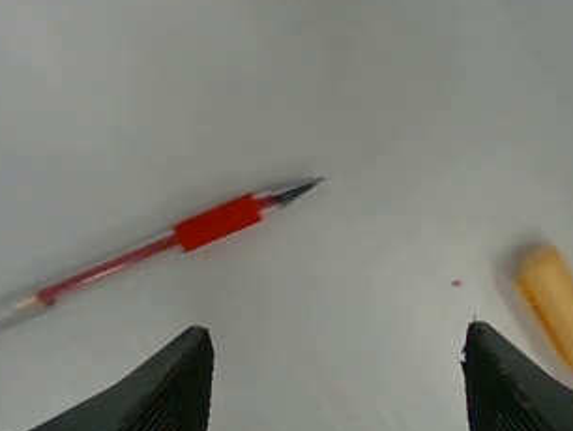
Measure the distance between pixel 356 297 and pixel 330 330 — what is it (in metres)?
0.01

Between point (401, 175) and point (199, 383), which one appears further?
point (401, 175)

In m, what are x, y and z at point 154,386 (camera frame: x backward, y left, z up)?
(-0.109, 0.019, -0.025)

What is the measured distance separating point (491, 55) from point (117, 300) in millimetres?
160

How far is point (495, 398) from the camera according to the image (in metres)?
0.12

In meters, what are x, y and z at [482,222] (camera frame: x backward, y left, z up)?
(-0.266, -0.072, -0.002)

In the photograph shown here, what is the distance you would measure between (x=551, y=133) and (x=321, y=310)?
0.11 m

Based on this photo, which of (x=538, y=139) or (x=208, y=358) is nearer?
(x=208, y=358)

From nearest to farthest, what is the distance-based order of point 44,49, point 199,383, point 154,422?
point 154,422, point 199,383, point 44,49

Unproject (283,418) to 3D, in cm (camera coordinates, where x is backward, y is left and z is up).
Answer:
(-26.0, 0.1, -7.3)

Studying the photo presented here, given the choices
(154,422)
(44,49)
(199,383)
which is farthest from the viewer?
(44,49)

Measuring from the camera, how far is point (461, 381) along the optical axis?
265 millimetres

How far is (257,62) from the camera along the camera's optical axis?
261 millimetres

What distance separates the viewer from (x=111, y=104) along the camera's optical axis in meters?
0.26

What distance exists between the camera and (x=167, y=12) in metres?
0.26

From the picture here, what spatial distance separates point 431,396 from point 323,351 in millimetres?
44

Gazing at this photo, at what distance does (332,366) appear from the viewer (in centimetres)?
26.1

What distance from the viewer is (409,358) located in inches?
10.37

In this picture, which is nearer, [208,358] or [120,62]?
[208,358]

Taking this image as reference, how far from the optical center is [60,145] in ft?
0.84

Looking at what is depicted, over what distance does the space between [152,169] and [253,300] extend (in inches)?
2.25

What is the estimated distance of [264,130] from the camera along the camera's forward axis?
26.1 cm

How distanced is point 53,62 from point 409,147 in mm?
126
